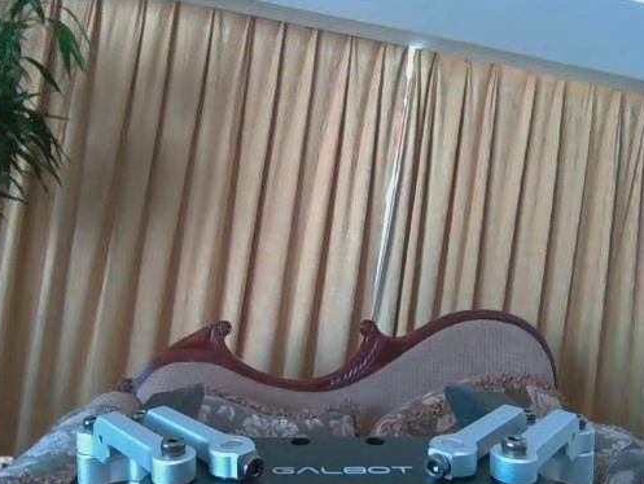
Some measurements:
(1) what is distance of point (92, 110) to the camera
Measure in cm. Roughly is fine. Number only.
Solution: 240
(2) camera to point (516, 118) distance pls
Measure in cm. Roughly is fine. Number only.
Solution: 278
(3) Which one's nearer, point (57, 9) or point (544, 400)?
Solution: point (544, 400)
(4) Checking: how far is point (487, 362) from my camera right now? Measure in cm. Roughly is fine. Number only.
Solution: 195
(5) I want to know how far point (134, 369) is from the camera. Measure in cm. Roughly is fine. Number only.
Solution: 234
